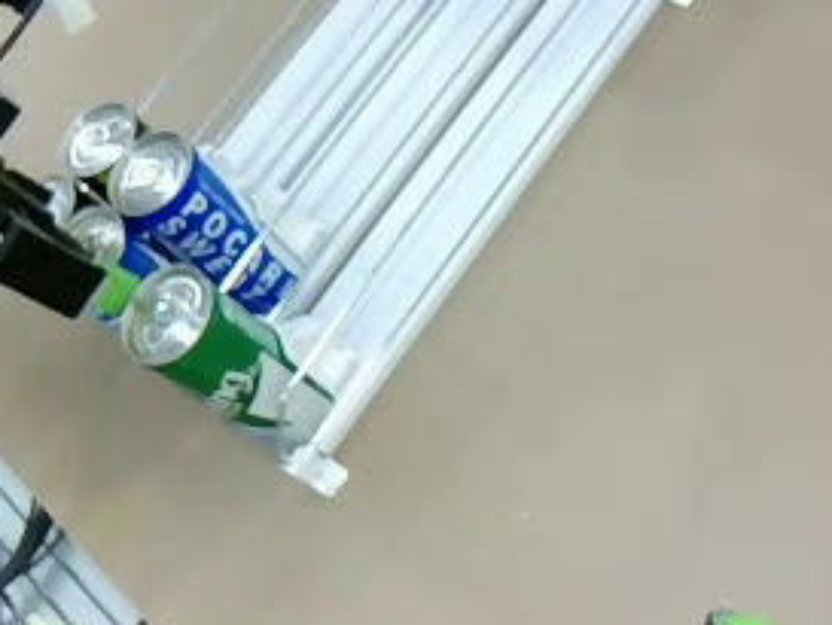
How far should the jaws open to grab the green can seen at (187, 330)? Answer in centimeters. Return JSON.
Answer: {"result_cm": 4.6}
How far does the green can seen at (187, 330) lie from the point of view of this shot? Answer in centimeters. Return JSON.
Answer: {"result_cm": 51.0}
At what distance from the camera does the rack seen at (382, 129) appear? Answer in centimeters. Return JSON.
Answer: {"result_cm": 69.2}
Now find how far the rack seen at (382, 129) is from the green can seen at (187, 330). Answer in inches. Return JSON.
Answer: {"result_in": 9.2}
